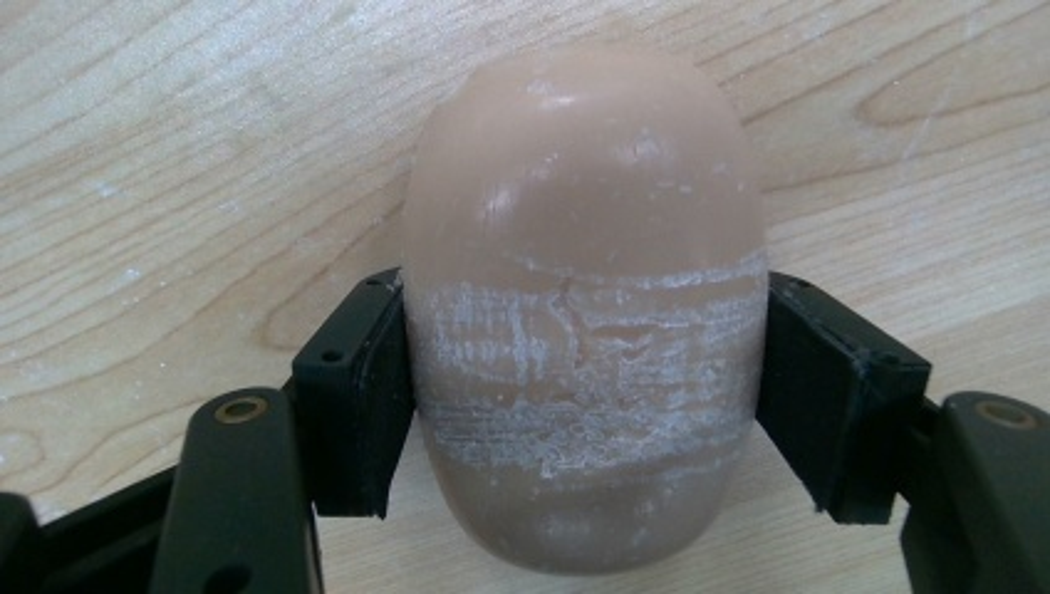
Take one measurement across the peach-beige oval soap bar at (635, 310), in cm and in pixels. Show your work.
Real span ~ 4.9 cm
Endpoints: (407, 310), (763, 310)
Span in pixels = 763 - 407 = 356 px
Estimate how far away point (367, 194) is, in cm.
9.6
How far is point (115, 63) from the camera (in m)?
0.089
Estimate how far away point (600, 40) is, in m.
0.089
